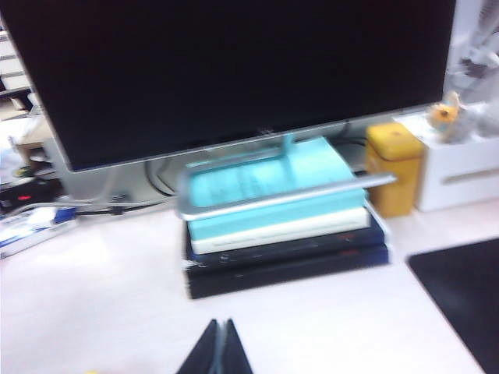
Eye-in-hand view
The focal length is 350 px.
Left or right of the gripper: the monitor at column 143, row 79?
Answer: Easy: left.
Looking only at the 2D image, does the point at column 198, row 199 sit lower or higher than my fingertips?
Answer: The point at column 198, row 199 is higher in the 2D image.
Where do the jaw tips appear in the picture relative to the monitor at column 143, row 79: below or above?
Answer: In the picture, the jaw tips are below the monitor at column 143, row 79.
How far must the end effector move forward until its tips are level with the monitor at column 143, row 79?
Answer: 0.367 m forward.
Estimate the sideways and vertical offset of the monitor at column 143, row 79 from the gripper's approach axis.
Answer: It's 0.132 m left and 0.033 m down in the gripper's frame.
